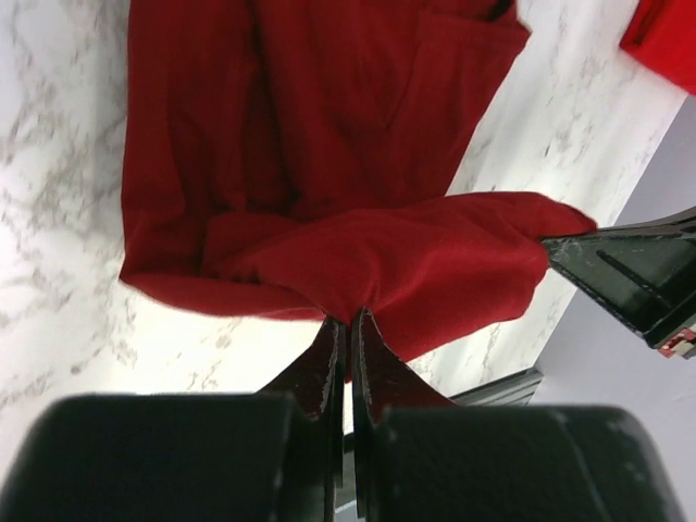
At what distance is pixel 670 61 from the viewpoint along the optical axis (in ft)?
1.48

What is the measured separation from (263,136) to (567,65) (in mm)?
305

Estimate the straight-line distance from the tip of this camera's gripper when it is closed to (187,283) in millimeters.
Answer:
101

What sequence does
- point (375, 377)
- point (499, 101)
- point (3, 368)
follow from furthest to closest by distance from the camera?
point (499, 101) → point (3, 368) → point (375, 377)

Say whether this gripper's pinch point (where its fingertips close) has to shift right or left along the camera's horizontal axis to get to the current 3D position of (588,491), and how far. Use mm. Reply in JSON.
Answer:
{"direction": "right", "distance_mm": 18}

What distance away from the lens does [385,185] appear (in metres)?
0.30

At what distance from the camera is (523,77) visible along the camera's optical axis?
365 mm

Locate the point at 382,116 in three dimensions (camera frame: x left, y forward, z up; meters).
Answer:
(-0.019, 0.289, 0.099)

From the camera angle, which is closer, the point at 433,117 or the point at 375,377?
the point at 375,377

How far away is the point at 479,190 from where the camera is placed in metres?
0.41

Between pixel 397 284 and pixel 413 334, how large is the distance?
0.03m

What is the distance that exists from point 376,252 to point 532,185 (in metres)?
0.35

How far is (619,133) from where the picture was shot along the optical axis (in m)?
0.51

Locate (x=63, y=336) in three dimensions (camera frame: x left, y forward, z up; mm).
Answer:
(171, 249, -44)

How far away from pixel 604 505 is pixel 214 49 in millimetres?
243

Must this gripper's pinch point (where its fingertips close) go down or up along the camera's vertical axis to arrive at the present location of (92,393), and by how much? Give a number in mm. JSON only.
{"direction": "down", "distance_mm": 68}

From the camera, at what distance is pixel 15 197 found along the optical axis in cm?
20.2

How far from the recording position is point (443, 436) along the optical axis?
3.2cm

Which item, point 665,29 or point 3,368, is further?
point 665,29

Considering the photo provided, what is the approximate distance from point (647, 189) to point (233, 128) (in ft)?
2.12

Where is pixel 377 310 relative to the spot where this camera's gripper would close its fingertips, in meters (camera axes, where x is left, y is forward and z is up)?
(-0.011, 0.016, 0.000)

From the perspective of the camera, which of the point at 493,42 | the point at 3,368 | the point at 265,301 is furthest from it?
the point at 493,42

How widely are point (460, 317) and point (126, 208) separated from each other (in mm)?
178

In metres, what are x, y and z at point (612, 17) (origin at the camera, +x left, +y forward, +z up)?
(-0.241, 0.393, 0.228)

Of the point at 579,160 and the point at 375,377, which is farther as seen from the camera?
the point at 579,160

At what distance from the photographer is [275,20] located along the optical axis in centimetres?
21.9

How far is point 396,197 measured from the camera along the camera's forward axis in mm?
310
